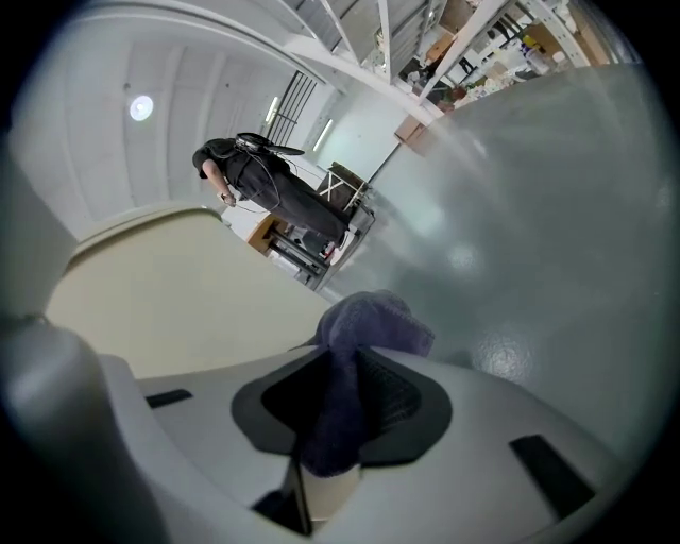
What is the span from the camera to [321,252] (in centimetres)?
224.5

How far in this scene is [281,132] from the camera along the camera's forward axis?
3817mm

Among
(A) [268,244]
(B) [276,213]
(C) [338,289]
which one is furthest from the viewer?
(A) [268,244]

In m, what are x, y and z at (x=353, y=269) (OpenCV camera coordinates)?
(0.061, 0.013, 0.807)

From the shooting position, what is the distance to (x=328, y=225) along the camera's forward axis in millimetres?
1113

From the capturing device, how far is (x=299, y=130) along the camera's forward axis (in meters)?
3.589

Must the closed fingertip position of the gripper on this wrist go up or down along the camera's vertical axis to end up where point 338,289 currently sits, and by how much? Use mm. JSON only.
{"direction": "down", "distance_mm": 65}

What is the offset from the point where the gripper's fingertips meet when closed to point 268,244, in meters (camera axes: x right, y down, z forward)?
(-0.847, -0.309, 1.659)

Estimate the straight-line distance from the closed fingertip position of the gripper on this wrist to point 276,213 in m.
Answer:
1.209

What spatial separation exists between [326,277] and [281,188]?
786mm

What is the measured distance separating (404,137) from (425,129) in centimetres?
31.9

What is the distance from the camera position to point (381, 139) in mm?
4070

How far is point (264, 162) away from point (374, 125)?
15.823ft

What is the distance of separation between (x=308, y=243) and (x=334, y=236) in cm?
110.3

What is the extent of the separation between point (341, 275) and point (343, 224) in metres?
0.413

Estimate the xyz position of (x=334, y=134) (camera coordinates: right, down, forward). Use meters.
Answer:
(-0.230, -4.249, 4.265)

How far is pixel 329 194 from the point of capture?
245.5 cm

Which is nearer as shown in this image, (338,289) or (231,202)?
(338,289)

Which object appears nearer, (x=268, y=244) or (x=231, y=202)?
(x=231, y=202)

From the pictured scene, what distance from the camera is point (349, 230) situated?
1162mm

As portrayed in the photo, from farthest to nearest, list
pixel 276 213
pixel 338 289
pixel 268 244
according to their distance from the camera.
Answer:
pixel 268 244 → pixel 276 213 → pixel 338 289

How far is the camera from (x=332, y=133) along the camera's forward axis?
426.0 cm

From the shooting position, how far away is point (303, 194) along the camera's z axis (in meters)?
1.036

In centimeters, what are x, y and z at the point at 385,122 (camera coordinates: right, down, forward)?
(130.2, -428.9, 371.0)

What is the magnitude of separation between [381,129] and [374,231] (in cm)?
505.5
